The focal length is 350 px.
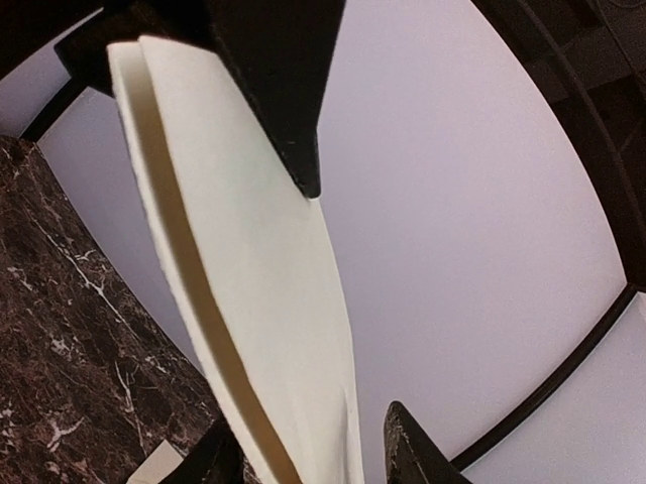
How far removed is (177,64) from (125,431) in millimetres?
445

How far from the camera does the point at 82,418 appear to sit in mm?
289

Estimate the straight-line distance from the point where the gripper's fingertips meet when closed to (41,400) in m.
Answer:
0.344

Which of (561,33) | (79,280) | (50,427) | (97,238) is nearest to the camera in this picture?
(50,427)

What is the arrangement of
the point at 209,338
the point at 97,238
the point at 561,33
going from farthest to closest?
the point at 561,33, the point at 97,238, the point at 209,338

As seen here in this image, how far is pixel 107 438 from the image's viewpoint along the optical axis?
30.1 cm

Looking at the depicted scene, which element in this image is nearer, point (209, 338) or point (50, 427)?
point (209, 338)

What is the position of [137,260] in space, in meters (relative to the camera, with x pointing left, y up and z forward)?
(0.332, -0.034, 0.595)

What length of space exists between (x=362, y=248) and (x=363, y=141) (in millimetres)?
198

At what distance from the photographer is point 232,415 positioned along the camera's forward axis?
1.71 inches

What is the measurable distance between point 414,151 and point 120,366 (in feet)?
2.014

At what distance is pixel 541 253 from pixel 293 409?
789 millimetres

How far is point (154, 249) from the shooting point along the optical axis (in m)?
0.595

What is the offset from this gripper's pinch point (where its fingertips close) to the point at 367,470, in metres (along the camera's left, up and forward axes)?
(-0.125, -0.477, 0.585)

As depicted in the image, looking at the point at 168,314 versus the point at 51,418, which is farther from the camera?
the point at 168,314

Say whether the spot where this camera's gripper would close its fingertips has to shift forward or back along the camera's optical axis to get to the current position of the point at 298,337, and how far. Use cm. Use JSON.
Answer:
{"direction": "back", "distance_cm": 3.0}

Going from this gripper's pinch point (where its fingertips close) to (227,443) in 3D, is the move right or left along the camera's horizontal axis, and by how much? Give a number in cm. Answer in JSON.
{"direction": "left", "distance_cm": 2.1}

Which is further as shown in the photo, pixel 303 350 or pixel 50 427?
pixel 50 427

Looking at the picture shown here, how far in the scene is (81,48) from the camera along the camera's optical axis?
1.45 inches

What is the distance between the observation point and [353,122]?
24.07 inches

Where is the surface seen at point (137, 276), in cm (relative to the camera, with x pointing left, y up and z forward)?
(33.4, -6.4, 59.6)

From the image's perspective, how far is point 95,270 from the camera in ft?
1.654

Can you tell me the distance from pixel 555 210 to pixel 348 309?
0.520 m

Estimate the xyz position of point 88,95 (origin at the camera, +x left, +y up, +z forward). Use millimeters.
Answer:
(467, 306, 566)

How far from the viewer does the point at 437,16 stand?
59.4 cm

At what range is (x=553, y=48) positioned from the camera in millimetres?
1497

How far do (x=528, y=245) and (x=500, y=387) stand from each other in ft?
1.101
